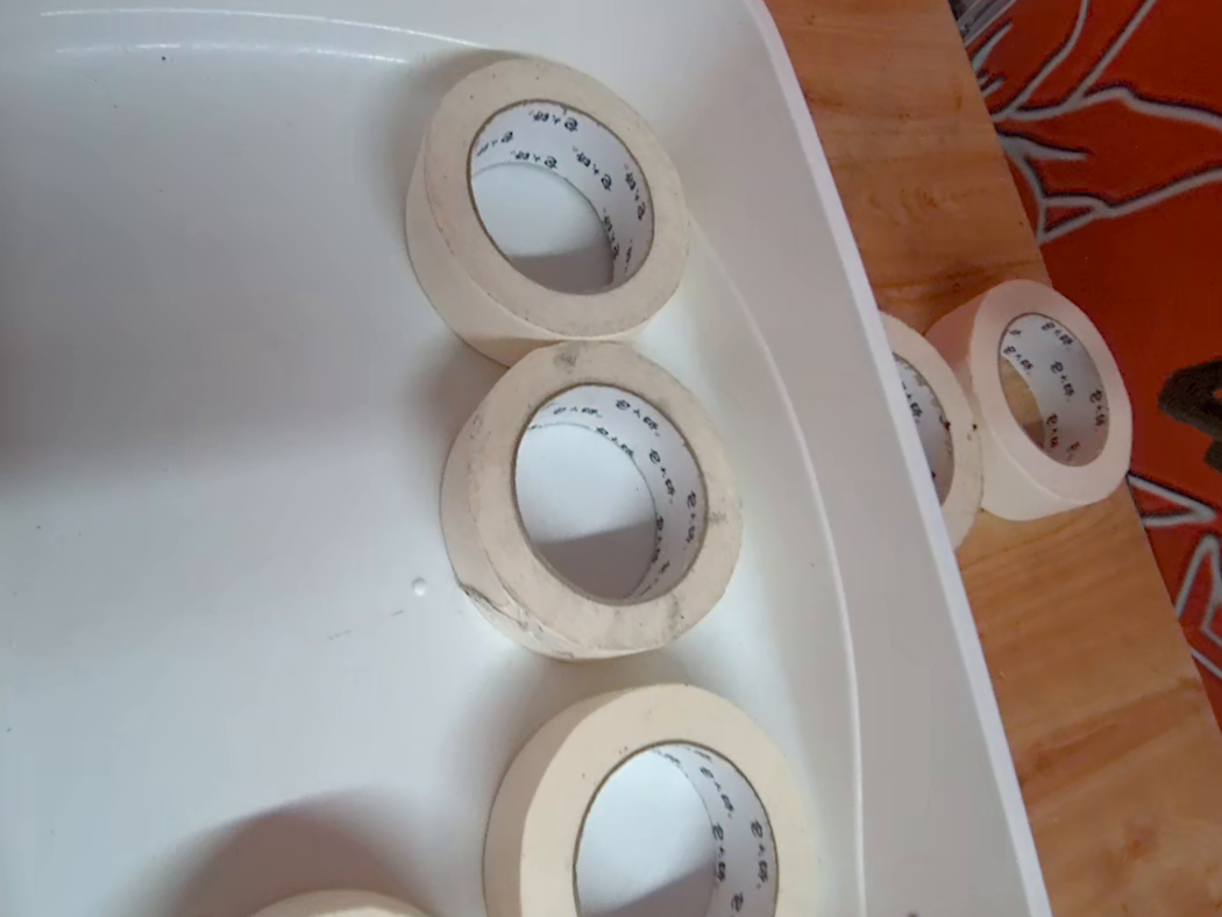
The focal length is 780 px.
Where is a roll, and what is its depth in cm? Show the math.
Position in the image: (524, 112)
Edges: (508, 59), (573, 340)
Apparent size = sqrt((573 - 508)^2 + (340 - 59)^2) = 288 px
Real size: about 11.7 cm
Depth = focal length * real size / apparent size = 780 * 11.7 / 288 = 31.7 cm
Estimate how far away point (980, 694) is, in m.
0.271
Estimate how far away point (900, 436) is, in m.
0.287
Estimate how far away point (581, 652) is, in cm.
27.9
